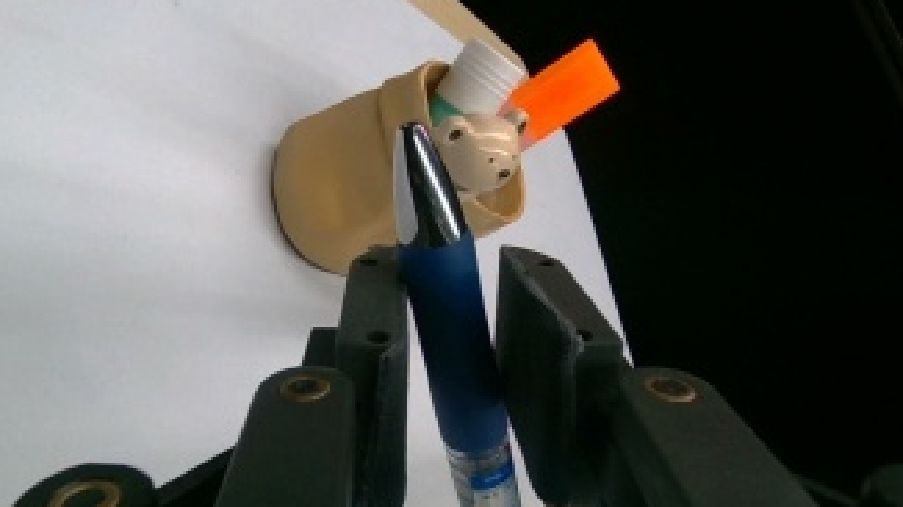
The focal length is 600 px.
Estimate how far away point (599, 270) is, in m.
0.596
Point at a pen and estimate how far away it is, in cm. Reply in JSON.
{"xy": [436, 245], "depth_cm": 9.6}
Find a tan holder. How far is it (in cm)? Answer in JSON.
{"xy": [333, 150], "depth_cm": 23.3}
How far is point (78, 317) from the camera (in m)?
0.172
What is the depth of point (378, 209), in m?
0.229
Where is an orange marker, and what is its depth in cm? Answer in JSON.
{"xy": [571, 87], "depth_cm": 24.1}
